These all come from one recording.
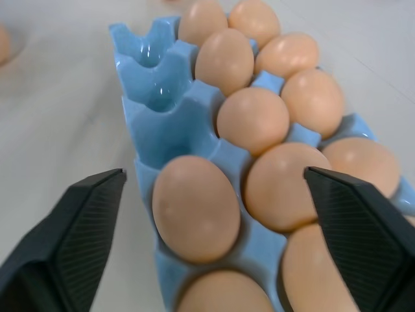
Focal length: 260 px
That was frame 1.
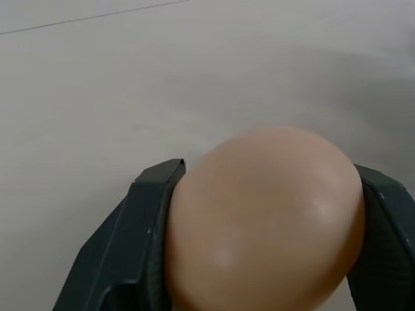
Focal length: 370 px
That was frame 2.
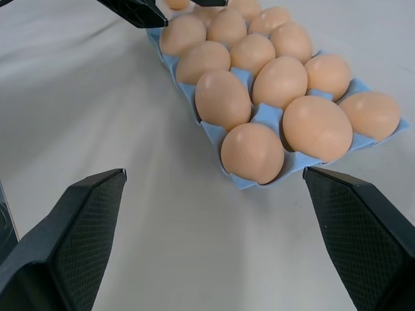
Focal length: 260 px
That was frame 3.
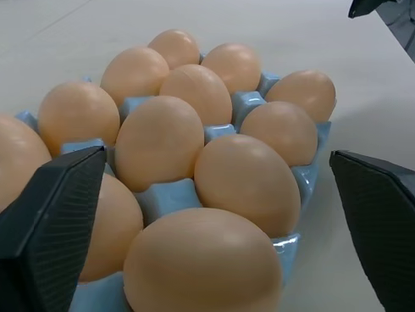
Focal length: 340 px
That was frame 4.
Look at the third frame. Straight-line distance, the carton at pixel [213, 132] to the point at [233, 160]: 2.8 centimeters.
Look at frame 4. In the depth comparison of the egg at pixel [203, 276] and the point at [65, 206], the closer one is the point at [65, 206].
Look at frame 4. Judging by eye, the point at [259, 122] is 18.0 centimeters from the camera.
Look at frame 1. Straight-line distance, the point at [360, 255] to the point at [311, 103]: 10.3 centimeters.
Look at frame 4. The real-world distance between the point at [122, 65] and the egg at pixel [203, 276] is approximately 15.3 centimeters.
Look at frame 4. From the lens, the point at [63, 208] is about 6.8 centimeters away.
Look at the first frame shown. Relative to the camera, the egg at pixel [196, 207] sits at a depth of 10.8 centimeters.
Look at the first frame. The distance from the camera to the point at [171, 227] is 10.9 centimeters.
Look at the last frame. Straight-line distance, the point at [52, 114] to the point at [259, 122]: 10.6 centimeters.
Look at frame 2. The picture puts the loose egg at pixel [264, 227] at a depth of 6.6 centimeters.
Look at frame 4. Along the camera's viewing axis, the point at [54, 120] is 16.1 centimeters out.
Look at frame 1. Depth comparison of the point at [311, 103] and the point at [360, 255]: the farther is the point at [311, 103].
